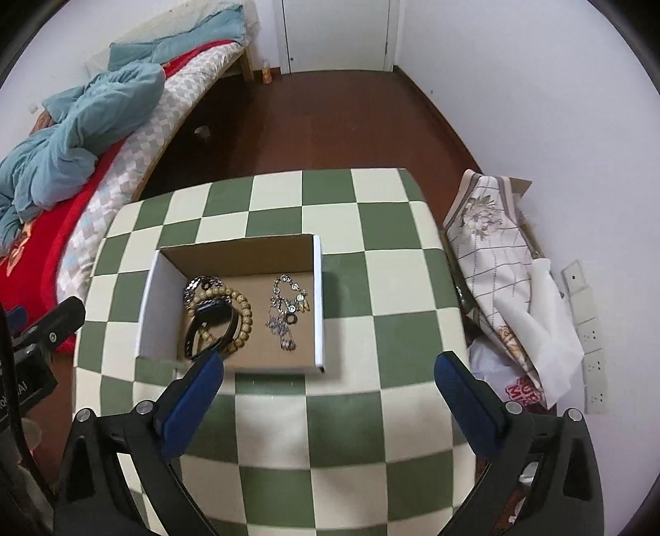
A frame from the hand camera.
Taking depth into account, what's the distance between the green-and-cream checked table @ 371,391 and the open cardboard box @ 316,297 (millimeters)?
117
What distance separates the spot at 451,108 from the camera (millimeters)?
1008
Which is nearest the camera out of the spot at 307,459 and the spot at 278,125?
spot at 307,459
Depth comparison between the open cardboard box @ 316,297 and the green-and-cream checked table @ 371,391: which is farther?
green-and-cream checked table
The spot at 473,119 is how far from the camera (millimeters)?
851
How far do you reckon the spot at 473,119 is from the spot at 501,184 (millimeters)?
592
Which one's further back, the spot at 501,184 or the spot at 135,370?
spot at 501,184
